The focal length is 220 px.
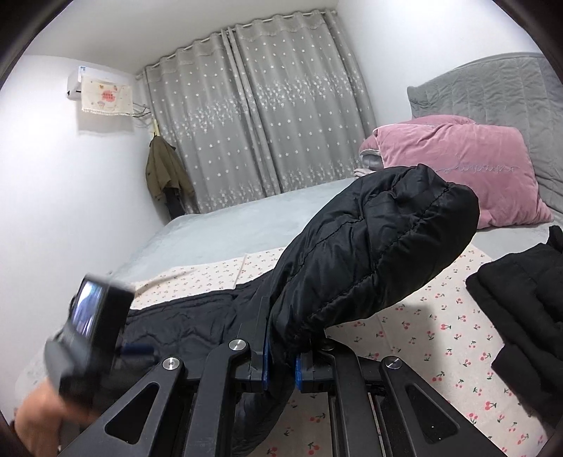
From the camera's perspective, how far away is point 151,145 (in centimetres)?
205.4

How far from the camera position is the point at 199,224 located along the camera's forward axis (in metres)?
1.34

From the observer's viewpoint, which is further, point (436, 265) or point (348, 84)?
point (348, 84)

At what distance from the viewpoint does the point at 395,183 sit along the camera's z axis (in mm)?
102

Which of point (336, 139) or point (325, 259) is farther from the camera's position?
point (336, 139)

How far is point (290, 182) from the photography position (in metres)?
2.52

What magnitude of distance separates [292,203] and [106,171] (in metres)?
1.86

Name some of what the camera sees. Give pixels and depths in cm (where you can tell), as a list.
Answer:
- hanging olive coat (165, 173): 206.5 cm
- cherry-print sheet (439, 337): 22.5 cm
- pink pillow (467, 173)
- grey cover (229, 224): 113.6 cm
- jacket (369, 252): 8.0 cm

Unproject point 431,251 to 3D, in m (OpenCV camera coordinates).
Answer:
(0.061, 0.002, 0.073)

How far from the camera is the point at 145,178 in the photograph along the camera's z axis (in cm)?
213.9

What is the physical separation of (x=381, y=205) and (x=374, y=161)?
1.18 metres

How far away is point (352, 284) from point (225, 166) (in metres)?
2.62

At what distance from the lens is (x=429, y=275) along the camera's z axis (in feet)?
0.25

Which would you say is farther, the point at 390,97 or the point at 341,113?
the point at 341,113

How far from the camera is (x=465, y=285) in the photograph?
28.4 cm

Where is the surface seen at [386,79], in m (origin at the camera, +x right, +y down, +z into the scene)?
(1.062, -1.687, 1.506)

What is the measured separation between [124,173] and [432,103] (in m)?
2.82

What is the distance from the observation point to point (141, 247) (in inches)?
47.03
